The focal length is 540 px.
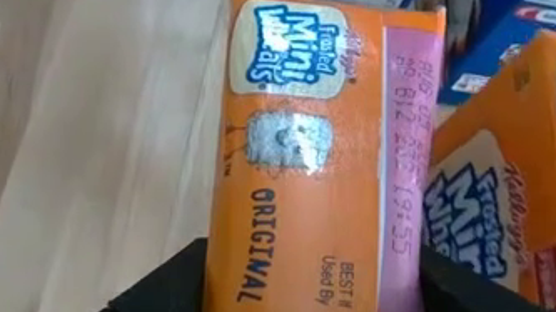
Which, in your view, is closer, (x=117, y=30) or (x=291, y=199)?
(x=291, y=199)

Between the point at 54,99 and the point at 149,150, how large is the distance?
7.8 centimetres

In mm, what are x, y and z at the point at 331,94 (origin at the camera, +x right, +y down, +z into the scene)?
(9, -11, 96)

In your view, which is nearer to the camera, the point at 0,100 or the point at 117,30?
the point at 0,100

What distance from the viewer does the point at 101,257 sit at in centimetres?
34.1

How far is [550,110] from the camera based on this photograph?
0.114 metres

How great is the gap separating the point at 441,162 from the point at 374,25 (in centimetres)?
6.7

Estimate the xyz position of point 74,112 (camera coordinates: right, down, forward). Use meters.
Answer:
(-0.144, -0.031, 0.377)

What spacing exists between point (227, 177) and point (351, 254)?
0.078ft

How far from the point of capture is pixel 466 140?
145mm

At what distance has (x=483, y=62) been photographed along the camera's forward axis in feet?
0.730

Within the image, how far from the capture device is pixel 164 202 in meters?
0.364

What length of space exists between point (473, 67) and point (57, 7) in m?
0.318

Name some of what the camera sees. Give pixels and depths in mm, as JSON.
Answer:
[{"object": "held box", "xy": [318, 191], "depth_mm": 87}]

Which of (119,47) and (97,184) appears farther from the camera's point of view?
(119,47)

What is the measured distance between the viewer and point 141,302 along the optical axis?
0.075 m

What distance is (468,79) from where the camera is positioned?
0.235 meters

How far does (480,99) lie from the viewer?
0.463 feet
